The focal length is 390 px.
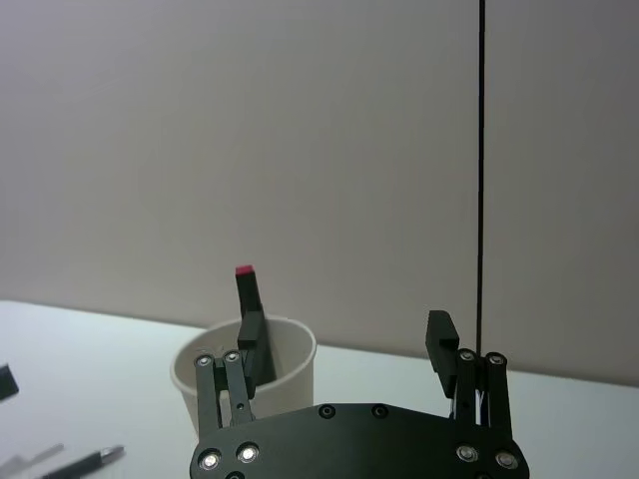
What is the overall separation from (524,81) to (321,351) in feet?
1.07

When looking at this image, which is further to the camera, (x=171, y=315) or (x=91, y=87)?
(x=171, y=315)

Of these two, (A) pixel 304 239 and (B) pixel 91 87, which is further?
(B) pixel 91 87

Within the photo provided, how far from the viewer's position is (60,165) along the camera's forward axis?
53.0cm

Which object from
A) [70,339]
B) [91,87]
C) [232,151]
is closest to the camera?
[232,151]

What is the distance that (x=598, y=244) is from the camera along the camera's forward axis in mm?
325

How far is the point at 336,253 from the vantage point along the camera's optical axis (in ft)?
1.37

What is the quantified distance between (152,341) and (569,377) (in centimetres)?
46.7

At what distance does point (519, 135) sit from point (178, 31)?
0.35 m

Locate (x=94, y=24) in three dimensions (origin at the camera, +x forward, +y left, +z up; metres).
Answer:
(0.442, 0.258, 0.245)

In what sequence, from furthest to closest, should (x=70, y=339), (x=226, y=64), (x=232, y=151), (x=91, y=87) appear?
(x=70, y=339) > (x=91, y=87) > (x=232, y=151) > (x=226, y=64)

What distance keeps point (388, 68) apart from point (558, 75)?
0.438 feet

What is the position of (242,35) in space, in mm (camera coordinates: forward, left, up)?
(383, 78, 201)

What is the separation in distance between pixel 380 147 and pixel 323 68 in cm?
9.0

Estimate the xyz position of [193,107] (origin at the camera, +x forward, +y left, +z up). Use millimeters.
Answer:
(427, 140, 145)

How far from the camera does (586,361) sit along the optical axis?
1.173 ft

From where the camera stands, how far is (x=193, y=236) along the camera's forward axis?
0.48 meters

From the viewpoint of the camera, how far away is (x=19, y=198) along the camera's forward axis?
58.3cm

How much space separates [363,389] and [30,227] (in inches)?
21.97

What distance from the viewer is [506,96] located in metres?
0.32

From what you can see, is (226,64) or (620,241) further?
(226,64)

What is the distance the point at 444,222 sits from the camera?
1.205 feet

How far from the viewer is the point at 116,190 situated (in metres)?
0.51
